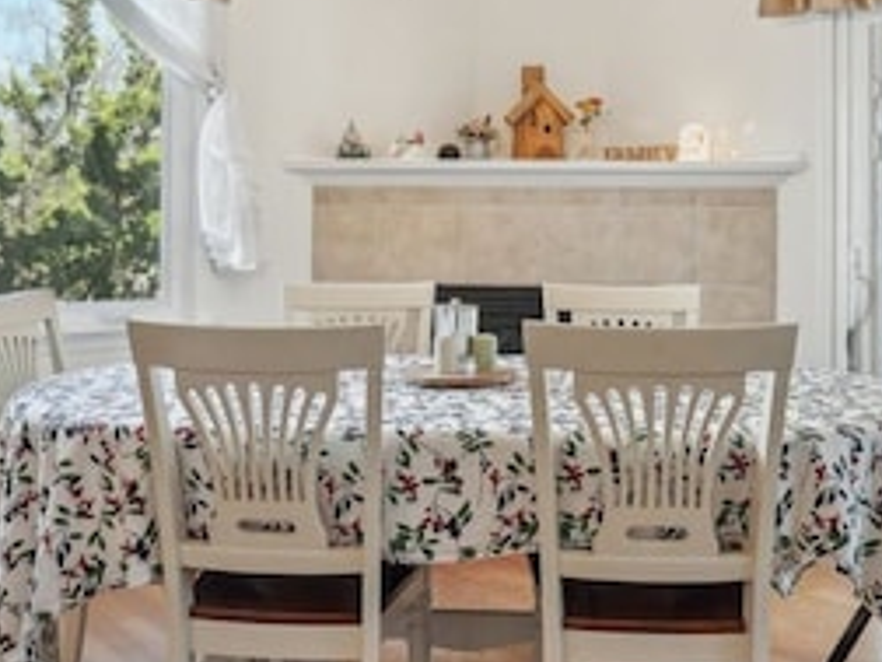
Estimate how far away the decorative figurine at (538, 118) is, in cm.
456.6
